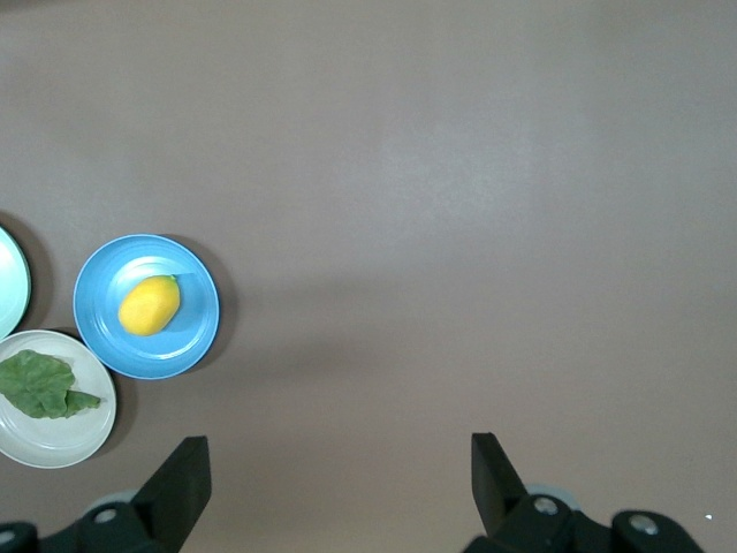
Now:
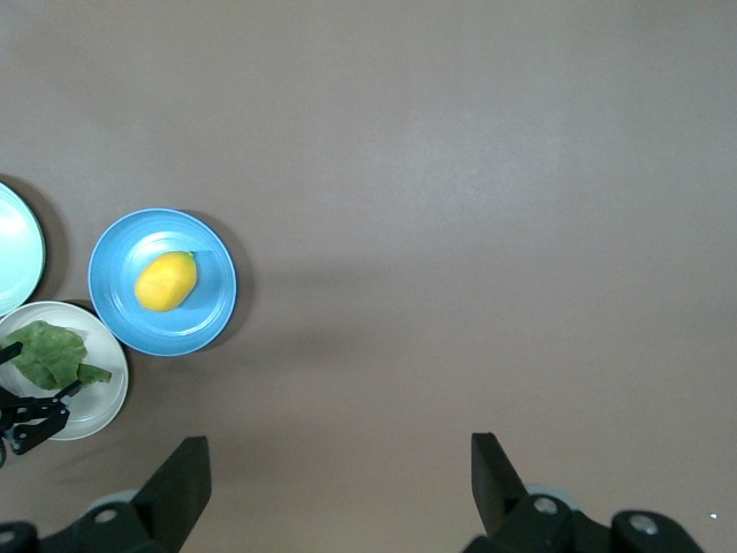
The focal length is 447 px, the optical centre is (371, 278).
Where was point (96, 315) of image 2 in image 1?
[82, 341]
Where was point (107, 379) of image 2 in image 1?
[96, 405]
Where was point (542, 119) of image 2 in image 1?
[513, 129]
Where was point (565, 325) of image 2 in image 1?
[547, 331]
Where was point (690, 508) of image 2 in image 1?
[683, 509]
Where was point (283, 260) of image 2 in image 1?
[265, 280]
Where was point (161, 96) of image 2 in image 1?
[139, 124]
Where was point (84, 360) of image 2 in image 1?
[72, 386]
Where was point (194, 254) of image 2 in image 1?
[176, 277]
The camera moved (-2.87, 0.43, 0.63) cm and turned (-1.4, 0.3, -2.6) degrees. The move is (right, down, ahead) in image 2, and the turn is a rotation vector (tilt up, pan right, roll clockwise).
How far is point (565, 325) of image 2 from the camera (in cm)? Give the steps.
Match in image 1: (547, 331)
Lens distortion: small
Without the rotation = (547, 331) rotated by (1.4, -0.3, 2.6) degrees = (541, 328)
Shift in x = 541 − 565 = -24 px
Pixels from centre = 541 − 371 = 170 px
Depth = (focal length × move right − pixels from centre × move ahead) ÷ shift = (447 × (-2.87) − 170 × 0.63) ÷ (-24) = (-1282.89 − 107.1) ÷ (-24) = -1389.99 ÷ (-24) = 57.9 cm
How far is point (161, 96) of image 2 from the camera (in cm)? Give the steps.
Match in image 1: (139, 124)
Lens distortion: small
Without the rotation = (139, 124) rotated by (1.4, -0.3, 2.6) degrees = (141, 101)
Shift in x = 141 − 161 = -20 px
Pixels from centre = 141 − 371 = -230 px
Depth = (focal length × move right − pixels from centre × move ahead) ÷ shift = (447 × (-2.87) − (-230) × 0.63) ÷ (-20) = (-1282.89 − (-144.9)) ÷ (-20) = -1137.99 ÷ (-20) = 56.9 cm
